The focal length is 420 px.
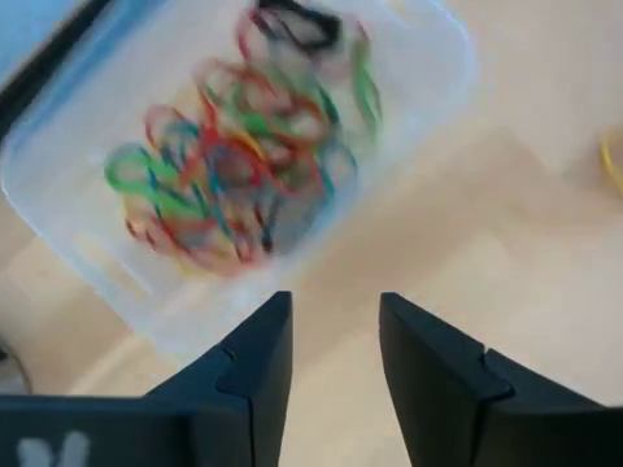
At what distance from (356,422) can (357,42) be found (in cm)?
23.7

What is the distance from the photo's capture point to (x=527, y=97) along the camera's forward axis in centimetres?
25.2

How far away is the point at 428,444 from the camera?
7.6 centimetres

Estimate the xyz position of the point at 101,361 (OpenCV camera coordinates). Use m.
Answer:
(-0.144, 0.088, 0.276)

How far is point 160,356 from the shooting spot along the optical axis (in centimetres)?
27.4

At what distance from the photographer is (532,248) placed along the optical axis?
26.0cm

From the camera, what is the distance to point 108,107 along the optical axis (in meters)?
0.259

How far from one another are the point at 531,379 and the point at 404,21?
0.237 metres

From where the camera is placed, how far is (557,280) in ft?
0.859

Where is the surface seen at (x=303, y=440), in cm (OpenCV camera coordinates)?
(-0.6, 13.7, 27.6)

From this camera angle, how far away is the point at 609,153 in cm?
25.4

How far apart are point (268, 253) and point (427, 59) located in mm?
150

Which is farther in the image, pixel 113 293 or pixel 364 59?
pixel 113 293

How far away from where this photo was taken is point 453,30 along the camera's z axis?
25.0cm

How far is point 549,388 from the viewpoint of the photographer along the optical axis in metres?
0.062

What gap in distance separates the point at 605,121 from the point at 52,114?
1.106 feet

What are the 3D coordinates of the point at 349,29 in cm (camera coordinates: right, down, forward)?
(2.2, -12.1, 25.0)

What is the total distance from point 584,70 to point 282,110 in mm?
175

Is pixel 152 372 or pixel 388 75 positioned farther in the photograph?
pixel 152 372

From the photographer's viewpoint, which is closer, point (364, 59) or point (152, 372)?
point (364, 59)

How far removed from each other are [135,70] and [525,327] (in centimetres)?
28.9
